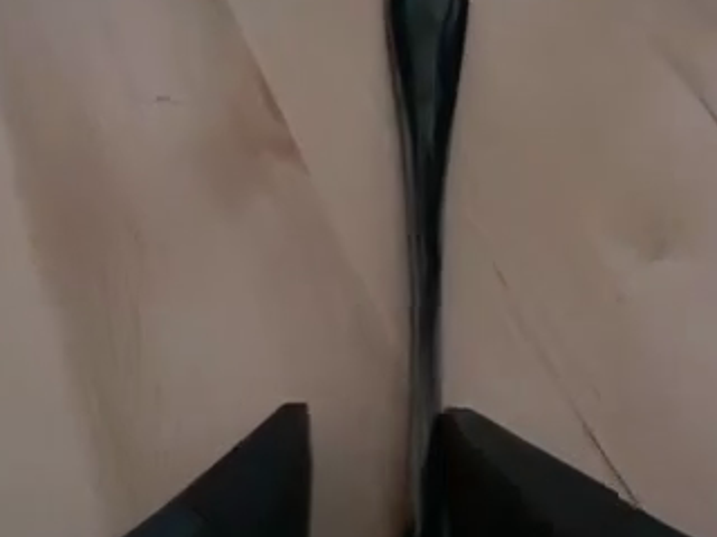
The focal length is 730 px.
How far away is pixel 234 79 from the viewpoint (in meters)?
0.123

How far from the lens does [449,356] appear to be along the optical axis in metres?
0.106

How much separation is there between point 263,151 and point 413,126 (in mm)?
26

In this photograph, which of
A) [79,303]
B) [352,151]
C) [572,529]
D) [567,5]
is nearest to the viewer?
[572,529]

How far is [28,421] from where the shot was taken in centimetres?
8.9

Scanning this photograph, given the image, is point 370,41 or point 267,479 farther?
point 370,41

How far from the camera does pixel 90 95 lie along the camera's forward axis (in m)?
0.115

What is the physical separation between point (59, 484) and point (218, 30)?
8.0cm

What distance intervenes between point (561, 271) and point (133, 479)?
0.072m

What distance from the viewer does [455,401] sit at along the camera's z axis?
10.3 centimetres

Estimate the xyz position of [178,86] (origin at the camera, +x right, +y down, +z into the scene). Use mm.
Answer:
(-30, -30, 119)

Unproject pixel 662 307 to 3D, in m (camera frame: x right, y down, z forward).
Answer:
(0.048, 0.006, 0.118)

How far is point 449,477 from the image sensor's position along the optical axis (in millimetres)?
95

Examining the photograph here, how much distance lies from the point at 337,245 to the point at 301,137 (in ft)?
0.068

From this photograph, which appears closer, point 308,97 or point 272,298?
point 272,298

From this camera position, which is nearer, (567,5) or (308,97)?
(308,97)

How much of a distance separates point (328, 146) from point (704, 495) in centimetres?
7.7

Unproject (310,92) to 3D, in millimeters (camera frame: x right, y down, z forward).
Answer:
(-8, -30, 125)

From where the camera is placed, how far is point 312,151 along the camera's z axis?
0.390 ft

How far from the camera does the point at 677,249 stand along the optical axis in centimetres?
12.4

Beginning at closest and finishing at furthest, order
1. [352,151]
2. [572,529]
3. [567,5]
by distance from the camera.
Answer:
[572,529], [352,151], [567,5]

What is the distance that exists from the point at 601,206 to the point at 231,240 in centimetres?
6.3

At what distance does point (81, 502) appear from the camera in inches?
3.39
